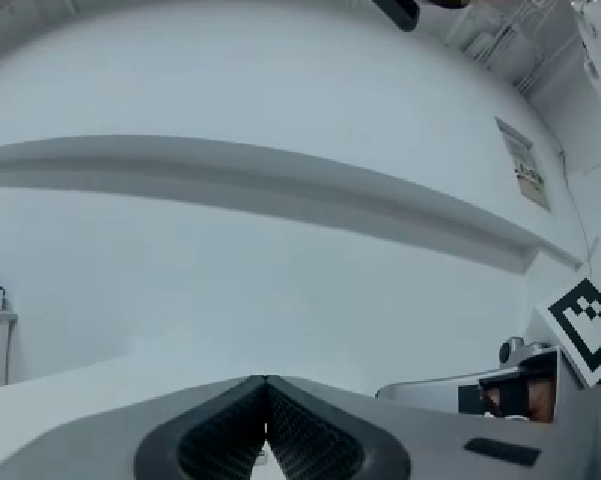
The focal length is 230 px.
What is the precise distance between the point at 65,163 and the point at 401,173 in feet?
4.501

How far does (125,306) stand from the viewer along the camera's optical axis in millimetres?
582

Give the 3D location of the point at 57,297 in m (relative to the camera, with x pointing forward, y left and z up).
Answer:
(0.521, 0.861, -0.186)

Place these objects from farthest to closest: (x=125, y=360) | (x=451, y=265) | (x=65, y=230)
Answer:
1. (x=451, y=265)
2. (x=65, y=230)
3. (x=125, y=360)

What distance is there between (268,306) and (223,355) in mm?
211

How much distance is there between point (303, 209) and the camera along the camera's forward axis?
82.3cm

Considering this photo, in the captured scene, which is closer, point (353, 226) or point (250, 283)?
point (250, 283)

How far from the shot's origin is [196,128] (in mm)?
659

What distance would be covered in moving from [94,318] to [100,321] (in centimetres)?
2.8

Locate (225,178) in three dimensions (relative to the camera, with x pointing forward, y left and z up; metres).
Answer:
(0.801, 0.272, 0.234)

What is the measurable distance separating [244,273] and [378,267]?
1.559ft

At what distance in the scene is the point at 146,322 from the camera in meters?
0.584

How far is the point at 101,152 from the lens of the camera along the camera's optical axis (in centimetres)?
67.7

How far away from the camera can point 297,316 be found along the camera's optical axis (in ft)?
2.289

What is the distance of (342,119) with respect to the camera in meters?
0.785

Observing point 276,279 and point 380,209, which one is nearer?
point 276,279

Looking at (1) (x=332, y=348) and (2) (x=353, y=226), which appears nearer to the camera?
(1) (x=332, y=348)

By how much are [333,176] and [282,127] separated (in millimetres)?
242

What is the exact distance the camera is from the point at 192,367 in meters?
0.574

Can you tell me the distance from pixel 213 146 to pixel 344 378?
872 millimetres

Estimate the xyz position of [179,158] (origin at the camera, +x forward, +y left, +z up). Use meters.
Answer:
(0.749, 0.433, 0.312)

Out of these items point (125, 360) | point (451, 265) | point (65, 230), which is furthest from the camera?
point (451, 265)

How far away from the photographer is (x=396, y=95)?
0.920m
